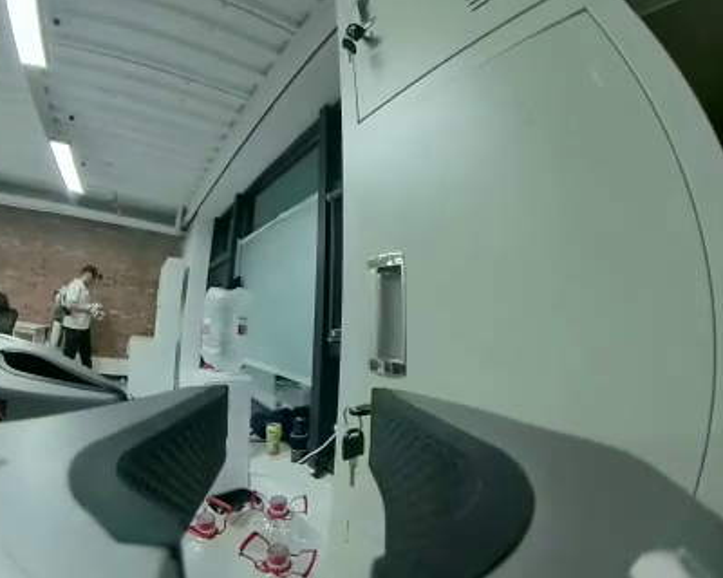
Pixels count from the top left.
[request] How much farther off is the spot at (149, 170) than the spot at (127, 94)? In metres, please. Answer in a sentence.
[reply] From the viewpoint, the spot at (149, 170) is farther than the spot at (127, 94) by approximately 1.126 m.
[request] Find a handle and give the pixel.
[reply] (385, 316)
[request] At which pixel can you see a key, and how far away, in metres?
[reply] (353, 443), 0.222 m
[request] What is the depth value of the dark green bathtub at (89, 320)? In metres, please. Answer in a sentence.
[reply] This image doesn't seem to have a dark green bathtub in it.
